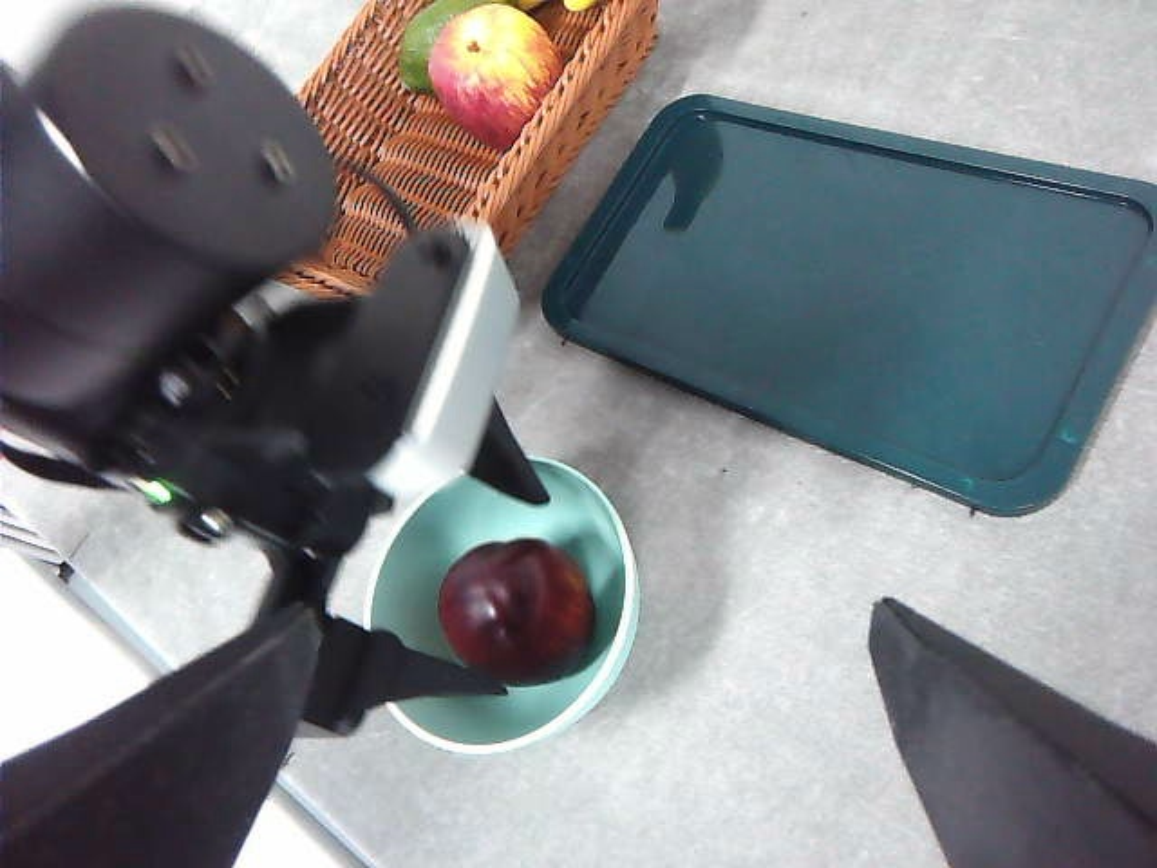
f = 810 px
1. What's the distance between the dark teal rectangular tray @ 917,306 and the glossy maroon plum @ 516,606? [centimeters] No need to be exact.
22 cm
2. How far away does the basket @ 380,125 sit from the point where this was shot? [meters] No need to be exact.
0.54 m
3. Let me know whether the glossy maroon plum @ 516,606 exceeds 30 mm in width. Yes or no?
yes
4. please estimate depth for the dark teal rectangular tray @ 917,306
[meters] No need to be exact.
0.37 m
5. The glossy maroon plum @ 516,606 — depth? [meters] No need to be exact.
0.32 m
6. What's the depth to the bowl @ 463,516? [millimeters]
360 mm
